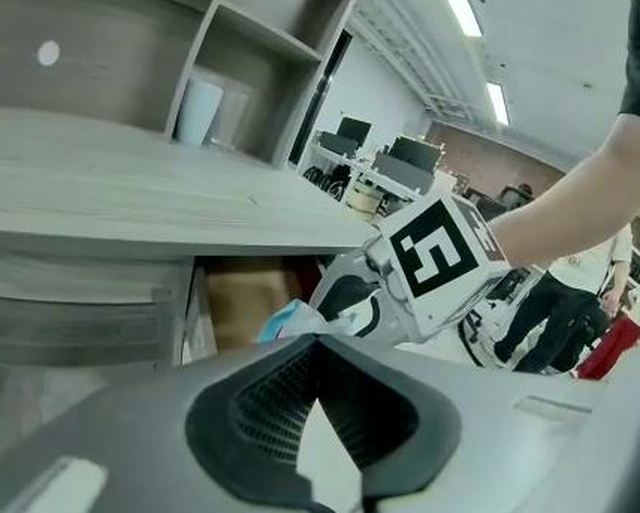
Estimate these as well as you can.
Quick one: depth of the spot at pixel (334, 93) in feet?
About 10.3ft from the camera.
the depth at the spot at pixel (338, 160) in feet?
9.8ft from the camera.
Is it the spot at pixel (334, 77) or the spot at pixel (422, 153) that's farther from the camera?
That's the spot at pixel (334, 77).
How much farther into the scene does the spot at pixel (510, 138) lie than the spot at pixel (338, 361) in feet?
Depth difference is 10.4ft.
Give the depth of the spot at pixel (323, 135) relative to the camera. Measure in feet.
Roughly 10.7ft.
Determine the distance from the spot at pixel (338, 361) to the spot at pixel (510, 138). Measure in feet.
About 17.7ft apart.
